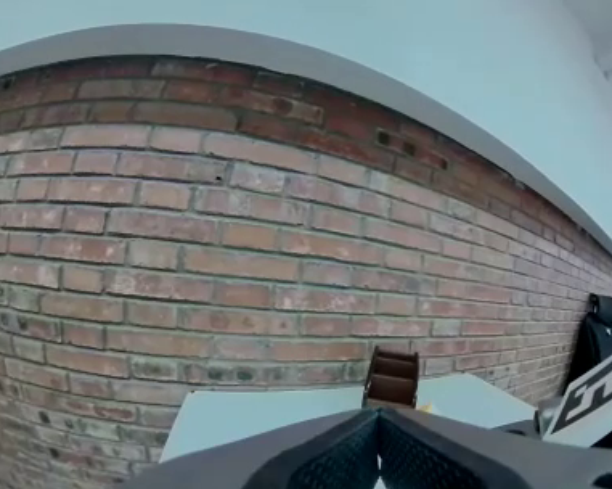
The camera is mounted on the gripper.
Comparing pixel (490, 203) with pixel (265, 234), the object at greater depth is pixel (490, 203).
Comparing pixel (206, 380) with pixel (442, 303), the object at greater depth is pixel (442, 303).
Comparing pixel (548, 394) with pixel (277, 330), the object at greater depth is pixel (548, 394).
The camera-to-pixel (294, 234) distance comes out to 526mm.
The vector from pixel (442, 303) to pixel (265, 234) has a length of 490mm.
